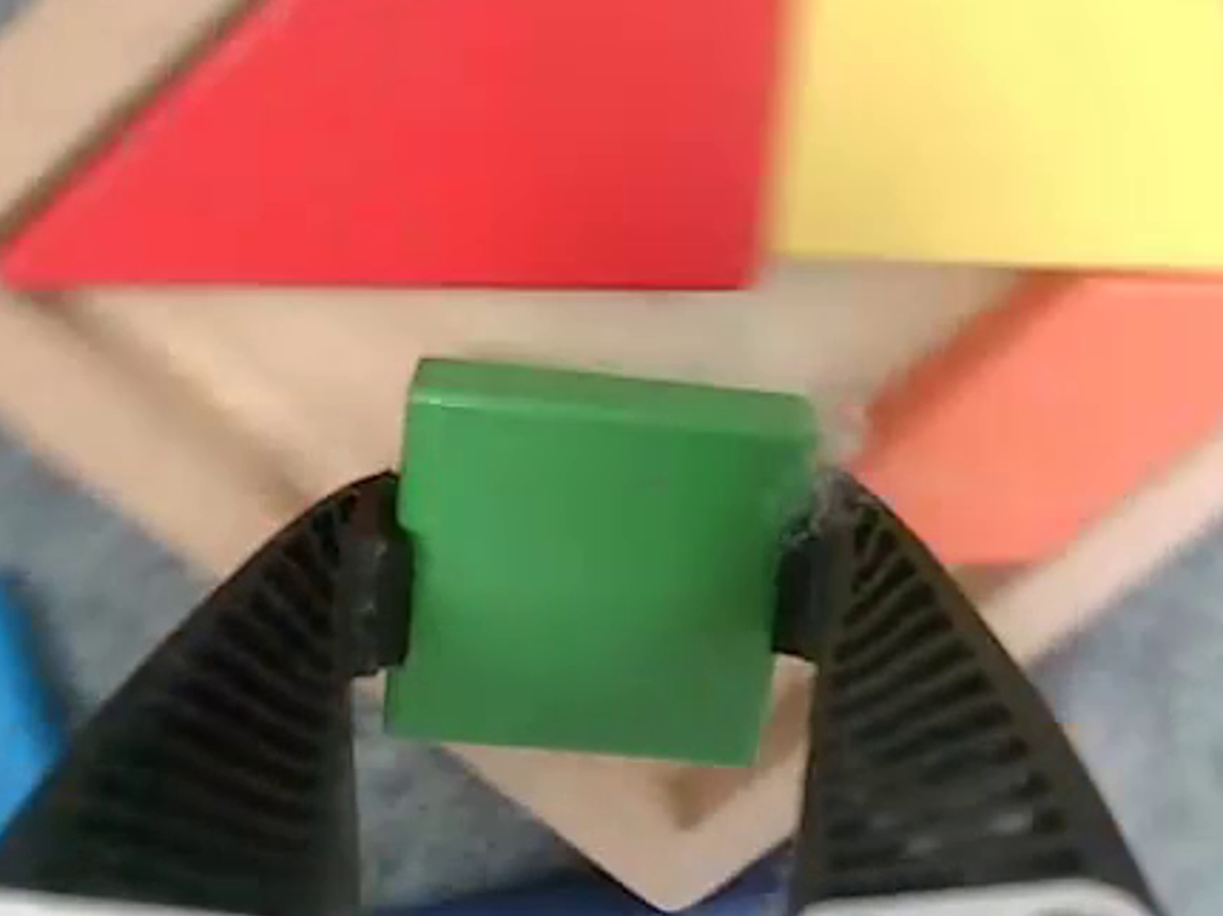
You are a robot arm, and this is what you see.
**Question:** False or true: from the camera, it is false that the green square is right of the big yellow triangle located at (x=1022, y=1)?
**Answer:** true

**Question:** A person faces the camera. To push the big yellow triangle located at (x=1022, y=1) toward the big red triangle located at (x=510, y=29), which way should they slide it, their left or right?
**Answer:** right

